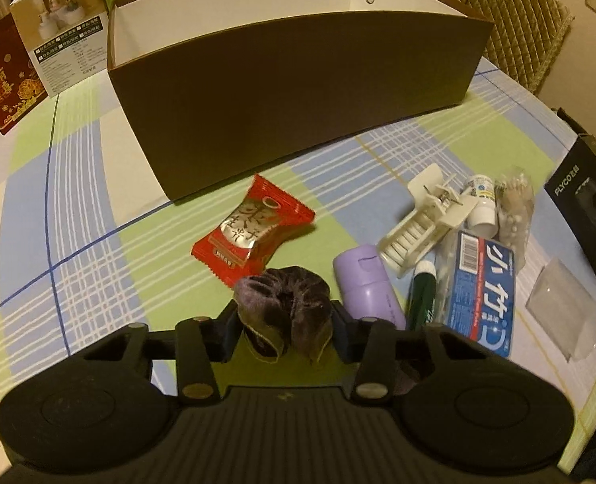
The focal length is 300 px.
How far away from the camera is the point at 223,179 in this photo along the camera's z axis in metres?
0.217

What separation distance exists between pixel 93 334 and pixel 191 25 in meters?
0.357

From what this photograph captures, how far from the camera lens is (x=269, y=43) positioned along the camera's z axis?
0.137 m

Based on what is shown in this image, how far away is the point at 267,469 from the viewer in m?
0.039

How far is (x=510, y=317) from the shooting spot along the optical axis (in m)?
0.142

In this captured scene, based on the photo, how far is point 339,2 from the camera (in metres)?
0.338

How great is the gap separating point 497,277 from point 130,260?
0.246 m

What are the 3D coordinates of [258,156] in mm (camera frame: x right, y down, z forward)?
(-29, -64, 215)

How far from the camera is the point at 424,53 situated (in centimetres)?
19.3

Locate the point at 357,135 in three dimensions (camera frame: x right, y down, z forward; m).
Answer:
(0.054, -0.096, 0.251)

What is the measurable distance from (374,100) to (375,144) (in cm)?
4.1

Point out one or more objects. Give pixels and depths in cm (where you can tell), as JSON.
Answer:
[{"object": "white hair clip", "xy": [422, 224], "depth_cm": 17.1}, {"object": "red snack packet", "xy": [251, 228], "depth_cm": 17.5}, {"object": "red card", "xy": [1, 85]}, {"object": "dark velvet scrunchie", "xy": [283, 299], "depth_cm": 13.4}, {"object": "purple tube", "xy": [366, 283], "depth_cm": 15.7}, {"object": "blue floss box", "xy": [482, 292], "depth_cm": 14.9}]

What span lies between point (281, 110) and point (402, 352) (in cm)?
16.4

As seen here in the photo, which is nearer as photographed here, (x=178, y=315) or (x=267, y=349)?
(x=267, y=349)

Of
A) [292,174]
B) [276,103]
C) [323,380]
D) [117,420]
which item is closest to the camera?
[117,420]

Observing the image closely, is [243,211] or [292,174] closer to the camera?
[243,211]

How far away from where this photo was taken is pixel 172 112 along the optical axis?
5.72 inches

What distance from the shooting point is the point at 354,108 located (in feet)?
0.716
